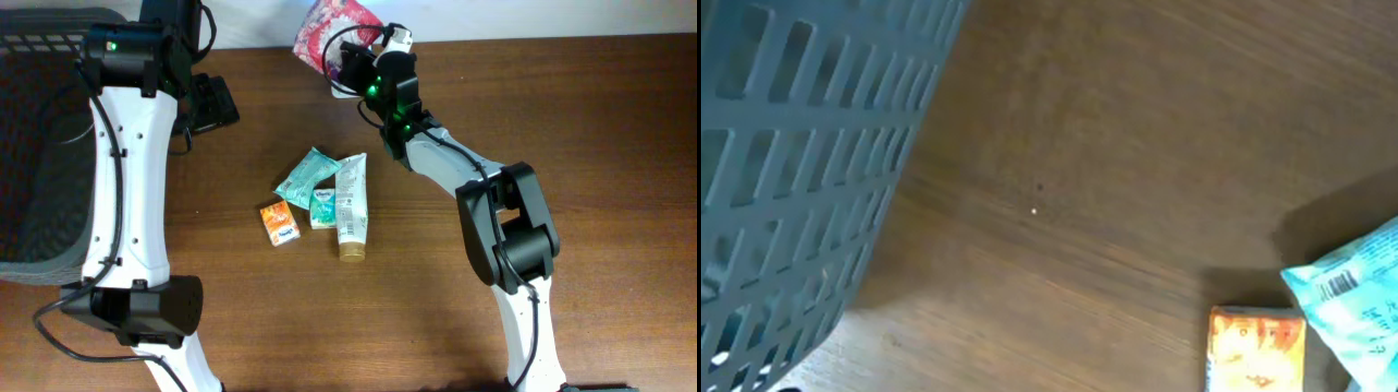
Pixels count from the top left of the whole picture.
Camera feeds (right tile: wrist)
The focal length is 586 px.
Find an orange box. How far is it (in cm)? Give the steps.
Pixel: (1255, 371)
Edge pixels: (1204, 370), (1302, 374)
Span in the image = sqrt((1302 - 1204)^2 + (374 - 370)^2) = 98 px
Actual span: about 5.8 cm
Distance = focal length * actual span / span in the image = 586 * 5.8 / 98 = 34.7 cm
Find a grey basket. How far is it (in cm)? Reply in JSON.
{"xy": [746, 157], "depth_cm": 19.6}
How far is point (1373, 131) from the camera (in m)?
0.350
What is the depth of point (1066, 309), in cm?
38.0
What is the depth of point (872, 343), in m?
0.395
